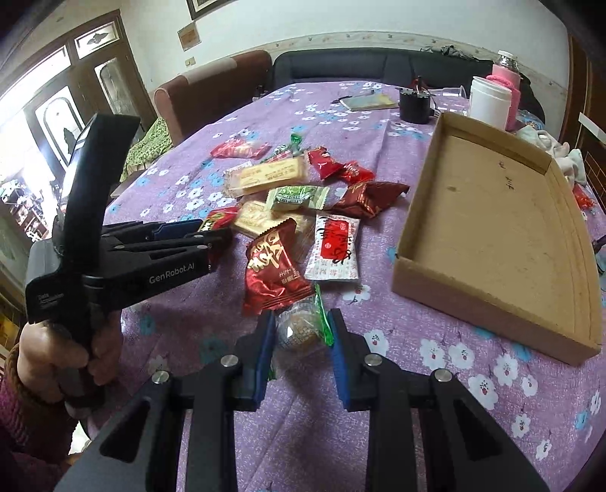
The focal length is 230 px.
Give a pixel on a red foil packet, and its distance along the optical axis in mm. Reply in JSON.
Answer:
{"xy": [273, 269], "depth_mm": 158}

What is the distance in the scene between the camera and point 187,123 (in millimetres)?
1117

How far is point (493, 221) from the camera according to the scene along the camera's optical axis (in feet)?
0.549

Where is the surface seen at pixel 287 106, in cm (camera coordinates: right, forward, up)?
(-3.1, 46.3, 34.5)

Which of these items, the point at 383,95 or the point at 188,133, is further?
the point at 188,133

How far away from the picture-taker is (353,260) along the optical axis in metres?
0.165

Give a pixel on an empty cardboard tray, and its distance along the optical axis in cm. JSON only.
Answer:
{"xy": [492, 235], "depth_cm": 15.9}

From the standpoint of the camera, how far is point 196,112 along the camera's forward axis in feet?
3.692

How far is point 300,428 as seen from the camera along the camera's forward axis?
108mm

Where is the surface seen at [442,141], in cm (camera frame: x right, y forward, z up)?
(20.1, 25.8, 16.1)

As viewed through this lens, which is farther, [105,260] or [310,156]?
[310,156]

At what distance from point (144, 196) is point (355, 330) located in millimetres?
374

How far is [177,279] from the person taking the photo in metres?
0.121

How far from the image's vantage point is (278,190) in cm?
20.6

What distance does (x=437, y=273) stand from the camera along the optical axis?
4.52 inches

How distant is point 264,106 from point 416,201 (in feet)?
1.609

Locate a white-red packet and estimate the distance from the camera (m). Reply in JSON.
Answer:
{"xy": [333, 250], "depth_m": 0.170}

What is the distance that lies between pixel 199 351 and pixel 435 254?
194 millimetres

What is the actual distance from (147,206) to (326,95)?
479mm

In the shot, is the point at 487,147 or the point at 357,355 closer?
the point at 357,355
